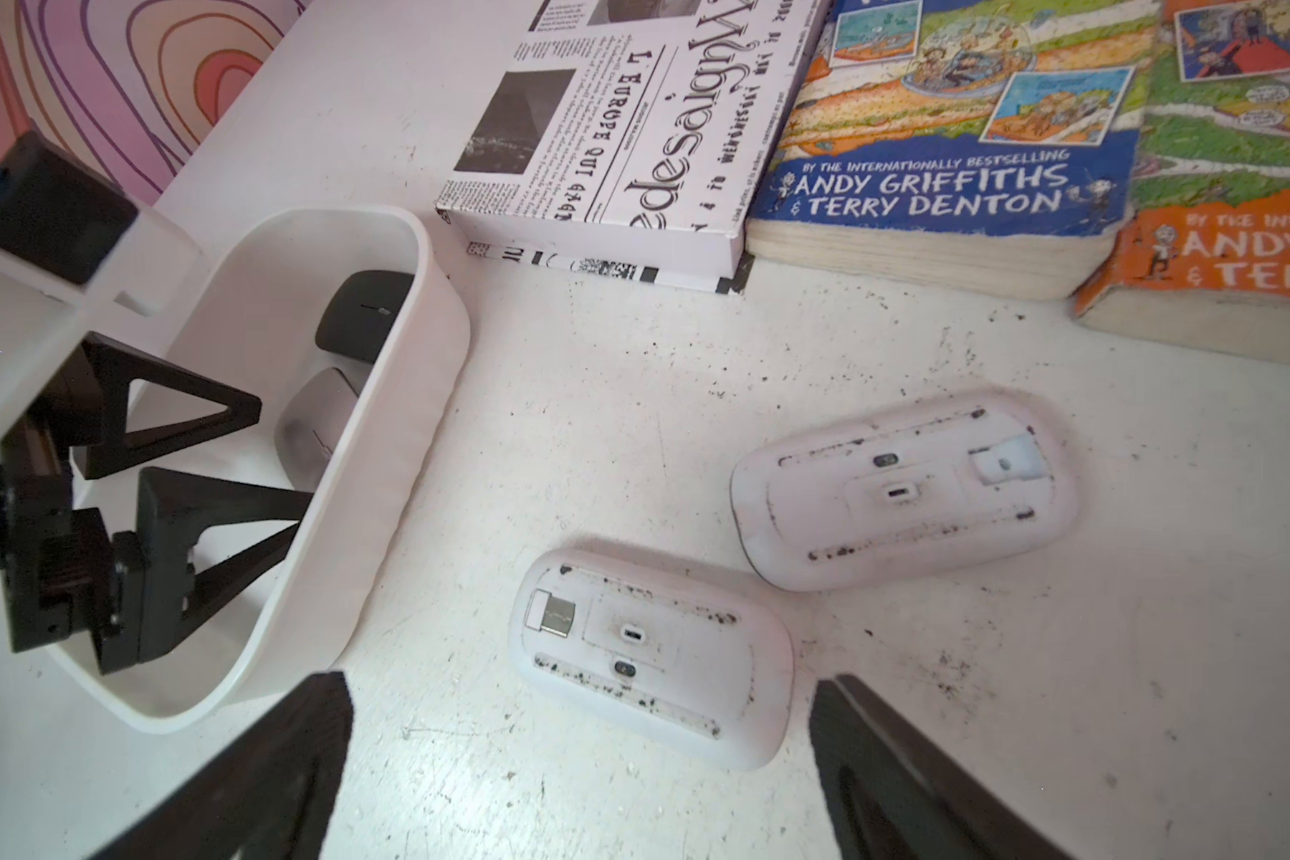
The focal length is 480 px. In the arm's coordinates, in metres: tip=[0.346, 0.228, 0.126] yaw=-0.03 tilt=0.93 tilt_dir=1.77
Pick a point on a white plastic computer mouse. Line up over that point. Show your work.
White plastic computer mouse: pixel (648, 646)
Spot straight below the gripper: (663, 687)
Error right in the picture: about -0.004 m
Error up in the picture: about 0.013 m
Picture right, in the arm's axes = (cos(yaw), sin(yaw)) = (cos(-0.03), sin(-0.03)) = (1.000, -0.030)
Picture up, in the arm's axes = (-sin(yaw), cos(yaw)) = (0.030, 1.000)
Move = error right * picture right + error up * picture up = -0.004 * (1.000, -0.030) + 0.013 * (0.030, 1.000) = (-0.004, 0.013) m
Target = tip + move = (0.346, 0.228) + (-0.004, 0.013) = (0.342, 0.241) m
Length of the move = sqrt((-0.004)^2 + 0.013^2) = 0.014 m
Lined up before the move (within 0.02 m)? 0.014 < 0.02, so yes
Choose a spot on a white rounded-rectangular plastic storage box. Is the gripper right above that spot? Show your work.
White rounded-rectangular plastic storage box: pixel (275, 637)
Spot straight below the gripper: (663, 687)
Error right in the picture: about -0.158 m
Error up in the picture: about 0.015 m
Picture right, in the arm's axes = (cos(yaw), sin(yaw)) = (cos(-0.03), sin(-0.03)) = (1.000, -0.030)
Picture up, in the arm's axes = (-sin(yaw), cos(yaw)) = (0.030, 1.000)
Move = error right * picture right + error up * picture up = -0.158 * (1.000, -0.030) + 0.015 * (0.030, 1.000) = (-0.158, 0.020) m
Target = tip + move = (0.346, 0.228) + (-0.158, 0.020) = (0.188, 0.248) m
Length of the move = sqrt((-0.158)^2 + 0.020^2) = 0.159 m
Lined up (within 0.02 m)? 0.159 >= 0.02, so no
